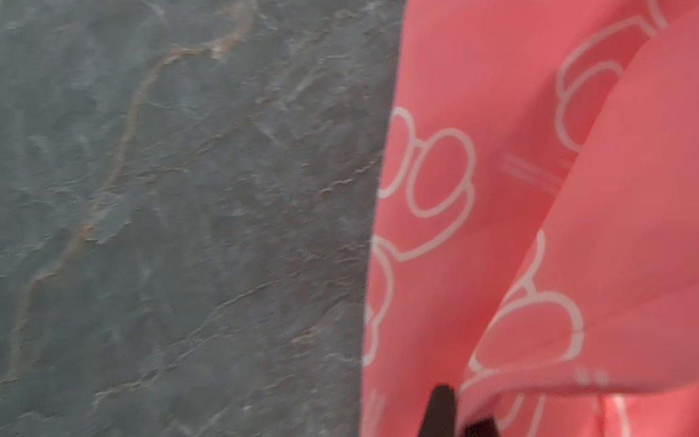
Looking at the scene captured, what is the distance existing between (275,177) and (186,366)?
75mm

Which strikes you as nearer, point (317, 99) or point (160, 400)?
point (317, 99)

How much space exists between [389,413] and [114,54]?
19.2cm

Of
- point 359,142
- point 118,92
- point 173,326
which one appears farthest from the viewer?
point 118,92

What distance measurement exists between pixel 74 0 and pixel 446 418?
25.4cm

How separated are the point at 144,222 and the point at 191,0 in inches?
3.62

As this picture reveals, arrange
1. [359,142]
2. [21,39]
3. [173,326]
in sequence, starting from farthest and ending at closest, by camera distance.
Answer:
1. [21,39]
2. [173,326]
3. [359,142]

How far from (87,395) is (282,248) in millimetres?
102

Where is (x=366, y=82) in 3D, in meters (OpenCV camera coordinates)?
(0.007, -0.048, 0.168)

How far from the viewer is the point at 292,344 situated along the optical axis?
0.178 m

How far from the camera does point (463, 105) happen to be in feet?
0.461

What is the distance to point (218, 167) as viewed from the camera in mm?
197

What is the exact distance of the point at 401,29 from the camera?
16.2 centimetres

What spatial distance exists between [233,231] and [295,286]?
0.034 m

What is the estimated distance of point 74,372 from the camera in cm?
22.4

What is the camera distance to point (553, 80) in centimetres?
13.1

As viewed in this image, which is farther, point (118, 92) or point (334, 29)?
point (118, 92)

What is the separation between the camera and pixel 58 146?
0.238 m

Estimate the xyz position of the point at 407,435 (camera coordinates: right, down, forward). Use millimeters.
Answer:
(18, 58, 137)

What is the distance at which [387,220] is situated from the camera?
0.150 metres

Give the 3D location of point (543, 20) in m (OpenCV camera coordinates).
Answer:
(0.063, -0.060, 0.131)

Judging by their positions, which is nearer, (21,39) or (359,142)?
(359,142)

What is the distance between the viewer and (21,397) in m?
0.236
